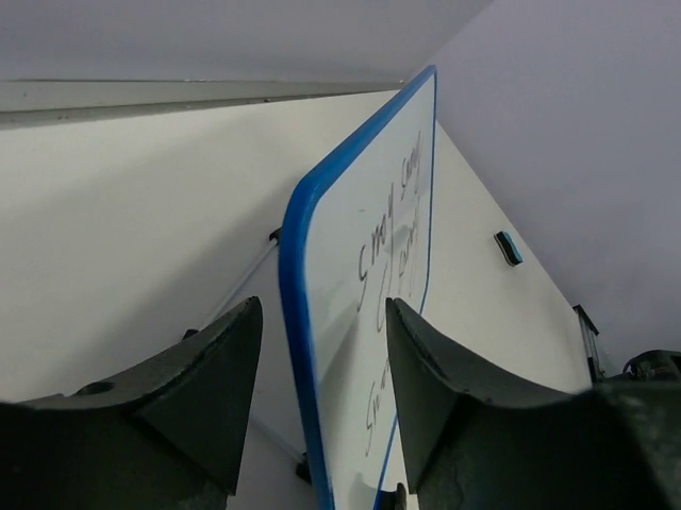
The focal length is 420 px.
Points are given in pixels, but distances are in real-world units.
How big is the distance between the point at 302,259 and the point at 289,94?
0.472m

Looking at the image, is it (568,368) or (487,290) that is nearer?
(487,290)

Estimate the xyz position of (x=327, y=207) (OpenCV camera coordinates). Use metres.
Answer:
(-0.003, -0.013, 0.108)

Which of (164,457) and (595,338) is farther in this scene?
(595,338)

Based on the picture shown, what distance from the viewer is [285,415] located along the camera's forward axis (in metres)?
0.257

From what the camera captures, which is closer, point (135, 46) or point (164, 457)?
point (164, 457)

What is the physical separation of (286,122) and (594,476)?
1.489ft

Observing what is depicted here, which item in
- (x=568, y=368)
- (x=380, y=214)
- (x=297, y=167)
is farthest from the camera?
(x=568, y=368)

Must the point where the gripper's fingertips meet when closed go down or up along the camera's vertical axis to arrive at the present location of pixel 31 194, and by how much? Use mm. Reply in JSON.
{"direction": "up", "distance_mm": 50}

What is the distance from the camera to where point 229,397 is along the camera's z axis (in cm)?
10.3

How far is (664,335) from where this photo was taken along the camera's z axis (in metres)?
1.019

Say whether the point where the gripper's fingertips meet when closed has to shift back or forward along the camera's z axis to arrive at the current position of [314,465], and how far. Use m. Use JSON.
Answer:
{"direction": "back", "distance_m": 0.018}

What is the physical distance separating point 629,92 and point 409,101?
919mm

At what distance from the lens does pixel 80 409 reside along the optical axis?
4.6 centimetres

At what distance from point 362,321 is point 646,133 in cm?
102.1

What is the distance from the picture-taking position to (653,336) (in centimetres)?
102.9

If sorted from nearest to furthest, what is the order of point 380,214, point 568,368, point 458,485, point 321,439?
point 458,485 → point 321,439 → point 380,214 → point 568,368

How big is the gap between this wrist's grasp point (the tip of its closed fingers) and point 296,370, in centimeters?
4.1

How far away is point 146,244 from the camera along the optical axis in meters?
0.246

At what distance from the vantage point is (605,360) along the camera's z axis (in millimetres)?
1032

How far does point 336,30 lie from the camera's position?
1.642 feet

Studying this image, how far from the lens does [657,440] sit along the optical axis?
0.104ft

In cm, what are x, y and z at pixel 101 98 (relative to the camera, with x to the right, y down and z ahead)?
(-16.8, -11.5, 29.3)

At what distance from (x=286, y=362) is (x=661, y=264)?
1.047m

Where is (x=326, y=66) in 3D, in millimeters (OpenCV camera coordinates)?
(-17, -272, 585)

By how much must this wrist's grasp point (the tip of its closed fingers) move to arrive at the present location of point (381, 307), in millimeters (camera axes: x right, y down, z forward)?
(25, 5, 45)

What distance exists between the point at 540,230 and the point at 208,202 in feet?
3.141
